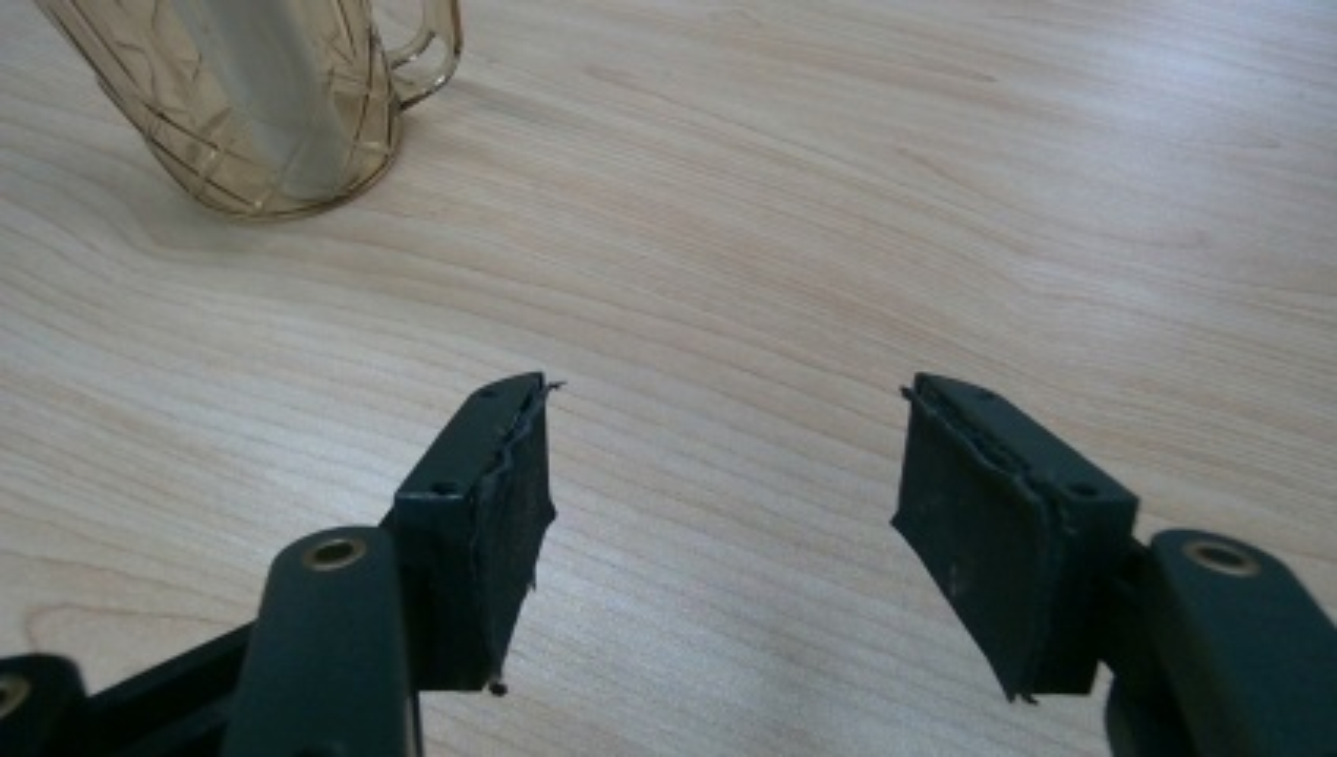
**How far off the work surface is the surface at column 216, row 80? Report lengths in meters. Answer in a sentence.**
Relative to the work surface, the height of the surface at column 216, row 80 is 0.04 meters.

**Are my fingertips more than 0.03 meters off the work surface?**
yes

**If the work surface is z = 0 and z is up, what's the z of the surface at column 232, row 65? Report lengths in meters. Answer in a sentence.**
Measured up from the work surface, the surface at column 232, row 65 is at 0.05 meters.

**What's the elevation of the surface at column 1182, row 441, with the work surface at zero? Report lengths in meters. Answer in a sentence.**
Measured up from the work surface, the surface at column 1182, row 441 is at 0.00 meters.

